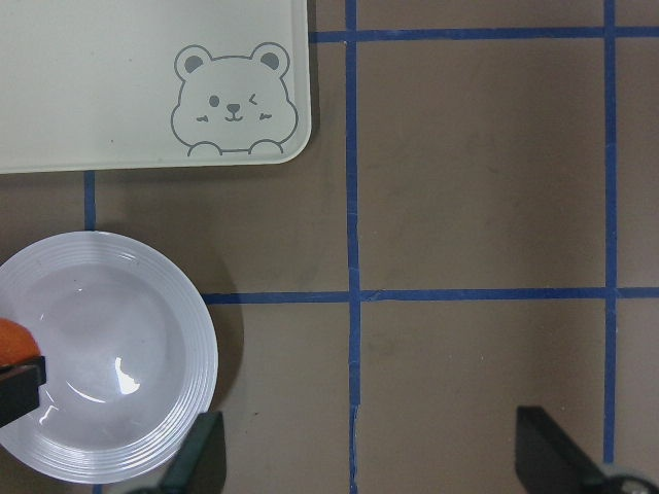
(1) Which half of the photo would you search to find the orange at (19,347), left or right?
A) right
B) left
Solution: B
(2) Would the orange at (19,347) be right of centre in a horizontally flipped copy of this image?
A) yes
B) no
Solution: A
